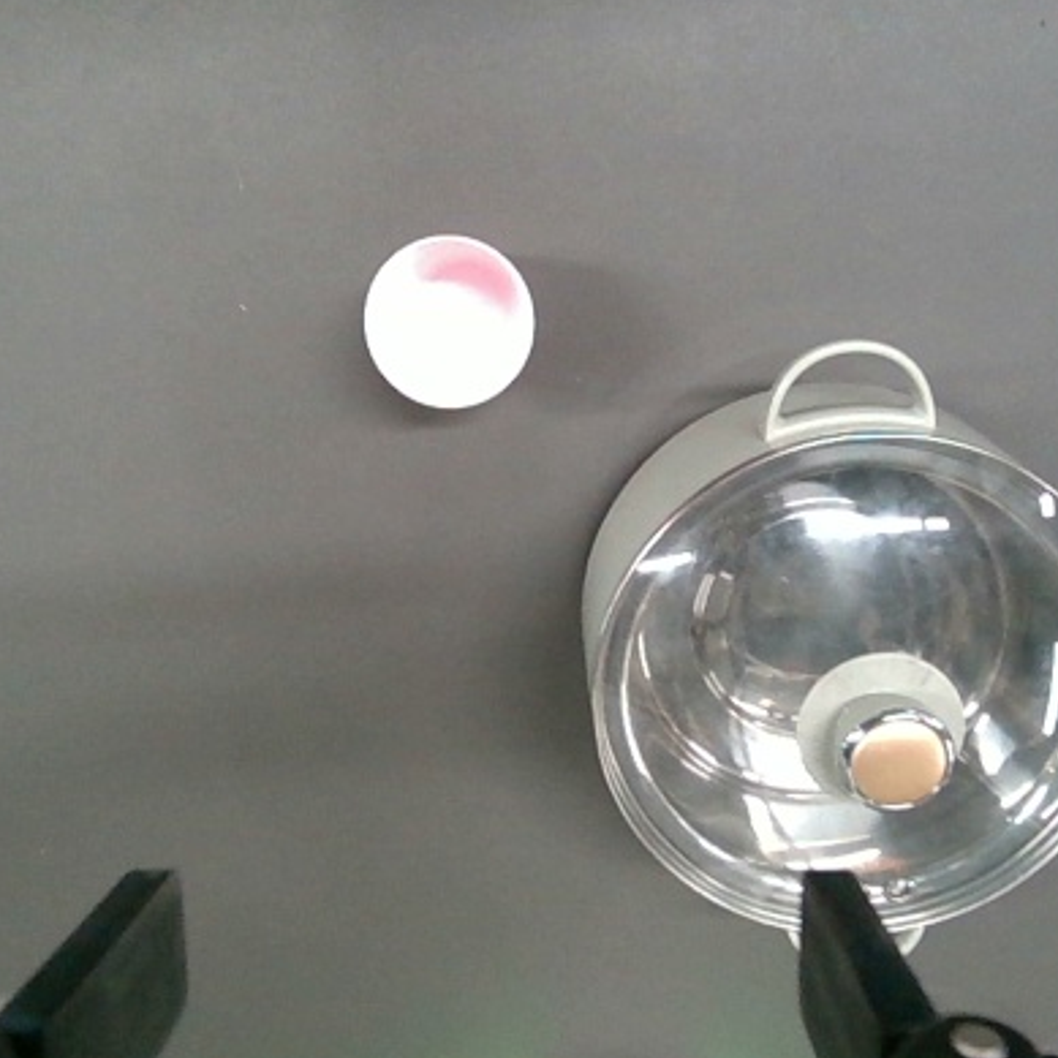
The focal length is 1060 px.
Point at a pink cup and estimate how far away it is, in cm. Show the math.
Pixel: (450, 319)
Opposite edges: (448, 235), (448, 409)
Apparent span = 409 − 235 = 174 px
Physical span ≈ 8.1 cm
Distance from the camera = focal length × physical span / apparent span = 1060 × 8.1 / 174 = 49.3 cm
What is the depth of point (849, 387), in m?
0.47
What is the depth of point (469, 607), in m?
0.60
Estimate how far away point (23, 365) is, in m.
0.57
